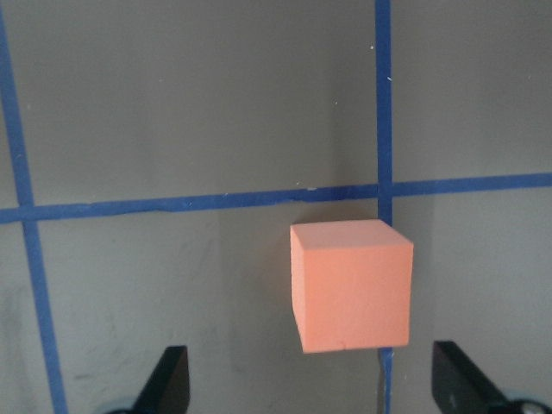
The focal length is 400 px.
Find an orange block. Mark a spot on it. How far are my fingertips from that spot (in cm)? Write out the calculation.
Where the fingertips would meet: pixel (307, 352), depth ~ 16.0 cm
Orange block: pixel (351, 266), depth ~ 21.8 cm
Forward = object depth - fingertip depth = 21.8 - 16.0 = 5.8 cm
Right of the fingertips ~ 2.8 cm
Down from the fingertips ~ -2.6 cm
Total distance = sqrt(forward**2 + right**2 + down**2) = sqrt(5.8**2 + 2.8**2 + (-2.6)**2) = 6.9 cm
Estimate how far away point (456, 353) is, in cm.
13.2
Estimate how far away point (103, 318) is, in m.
0.276
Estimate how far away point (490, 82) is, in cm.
26.2
